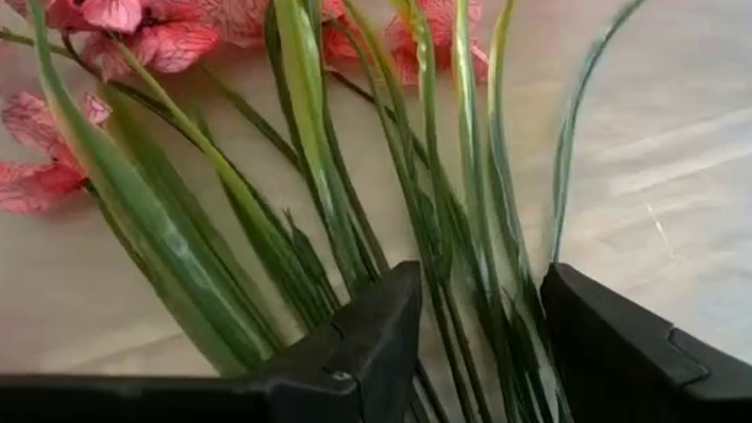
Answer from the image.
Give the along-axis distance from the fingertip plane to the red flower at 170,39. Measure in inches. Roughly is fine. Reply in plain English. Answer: The approach-axis offset between the TCP and the red flower at 170,39 is 1 inch.
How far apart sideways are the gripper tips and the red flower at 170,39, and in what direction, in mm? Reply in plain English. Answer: With respect to the gripper tips, the lateral displacement of the red flower at 170,39 is 74 millimeters to the left.
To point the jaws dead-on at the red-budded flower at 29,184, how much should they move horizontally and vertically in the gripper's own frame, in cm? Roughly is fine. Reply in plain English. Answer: The in-plane displacement from the gripper axis to the red-budded flower at 29,184 amounts to 10 centimeters to the left and 2 centimeters up.
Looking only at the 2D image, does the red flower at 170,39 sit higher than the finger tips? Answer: Yes.
